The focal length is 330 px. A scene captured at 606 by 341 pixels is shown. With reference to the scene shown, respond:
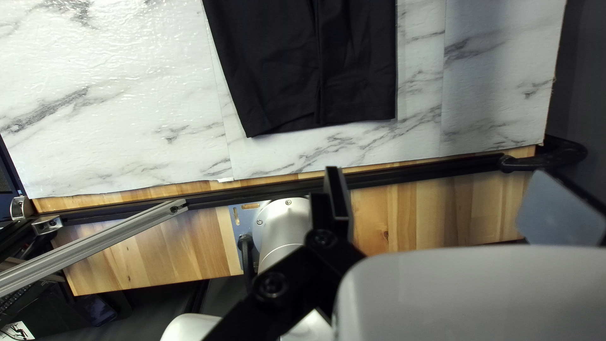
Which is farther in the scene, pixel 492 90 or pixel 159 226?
pixel 159 226

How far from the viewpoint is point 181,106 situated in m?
0.46

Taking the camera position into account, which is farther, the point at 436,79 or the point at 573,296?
the point at 436,79

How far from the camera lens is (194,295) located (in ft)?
3.40

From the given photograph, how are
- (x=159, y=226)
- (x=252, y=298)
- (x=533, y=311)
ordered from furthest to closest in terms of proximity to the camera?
(x=159, y=226) → (x=252, y=298) → (x=533, y=311)

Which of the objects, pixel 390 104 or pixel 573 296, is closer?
pixel 573 296

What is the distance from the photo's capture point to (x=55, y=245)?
1.718ft

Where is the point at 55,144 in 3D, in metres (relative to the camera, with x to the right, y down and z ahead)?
(-0.336, -0.040, 0.468)

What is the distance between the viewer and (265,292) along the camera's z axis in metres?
0.09

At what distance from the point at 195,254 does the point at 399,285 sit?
1.712 ft

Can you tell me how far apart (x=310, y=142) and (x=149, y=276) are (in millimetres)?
354

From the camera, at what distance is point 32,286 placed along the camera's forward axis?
755mm

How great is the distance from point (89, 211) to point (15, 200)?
10.8cm

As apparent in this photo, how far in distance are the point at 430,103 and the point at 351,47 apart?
13.9 centimetres

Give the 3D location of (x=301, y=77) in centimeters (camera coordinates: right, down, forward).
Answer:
(1.0, -12.6, 44.1)

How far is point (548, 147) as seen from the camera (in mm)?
499

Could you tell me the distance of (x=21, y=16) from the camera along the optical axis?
1.347ft

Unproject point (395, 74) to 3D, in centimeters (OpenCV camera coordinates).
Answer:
(13.5, -13.1, 44.2)

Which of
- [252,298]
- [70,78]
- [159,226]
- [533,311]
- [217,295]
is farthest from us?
[217,295]

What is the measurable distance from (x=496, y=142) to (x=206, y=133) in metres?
0.42

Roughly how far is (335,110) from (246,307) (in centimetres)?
39.0

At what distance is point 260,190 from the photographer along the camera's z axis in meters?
0.50

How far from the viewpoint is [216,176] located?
494 millimetres
